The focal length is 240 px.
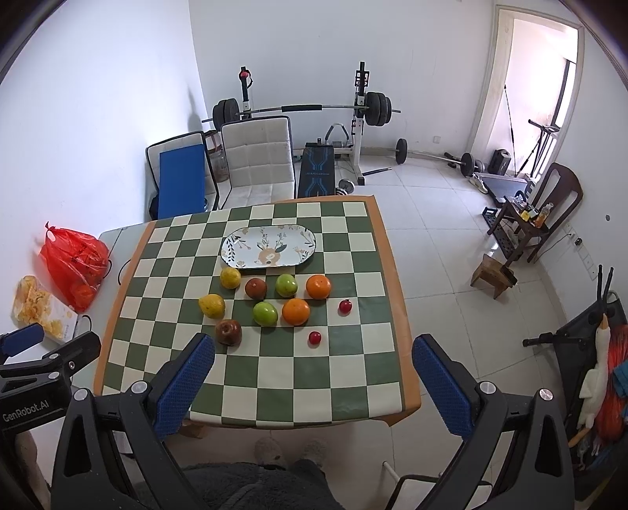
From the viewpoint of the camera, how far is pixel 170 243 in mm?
742

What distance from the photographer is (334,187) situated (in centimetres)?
183.4

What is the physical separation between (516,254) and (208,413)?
2.137 m

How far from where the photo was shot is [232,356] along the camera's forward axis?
20.57 inches

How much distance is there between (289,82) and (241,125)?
1.157 m

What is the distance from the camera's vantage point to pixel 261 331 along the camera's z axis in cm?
56.1

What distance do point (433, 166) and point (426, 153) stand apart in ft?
0.631

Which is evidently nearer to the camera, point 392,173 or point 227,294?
point 227,294

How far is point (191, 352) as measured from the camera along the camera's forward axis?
0.096 meters

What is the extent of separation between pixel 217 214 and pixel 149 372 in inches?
22.68

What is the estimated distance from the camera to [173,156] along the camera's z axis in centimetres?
113.1

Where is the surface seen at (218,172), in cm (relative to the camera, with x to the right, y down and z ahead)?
(-94.9, -95.4, 219.2)

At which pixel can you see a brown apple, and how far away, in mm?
(229, 332), 505 mm

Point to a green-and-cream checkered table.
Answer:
[353,376]

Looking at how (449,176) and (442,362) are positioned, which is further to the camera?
(449,176)

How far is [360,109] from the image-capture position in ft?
5.740

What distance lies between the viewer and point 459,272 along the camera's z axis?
1.521 m

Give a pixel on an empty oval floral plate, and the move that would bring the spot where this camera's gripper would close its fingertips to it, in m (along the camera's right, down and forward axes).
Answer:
(268, 246), offset (-0.130, -0.095, 0.579)

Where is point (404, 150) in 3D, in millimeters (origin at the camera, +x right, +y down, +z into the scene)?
(975, -1222, 2204)

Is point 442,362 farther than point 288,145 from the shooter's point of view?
No
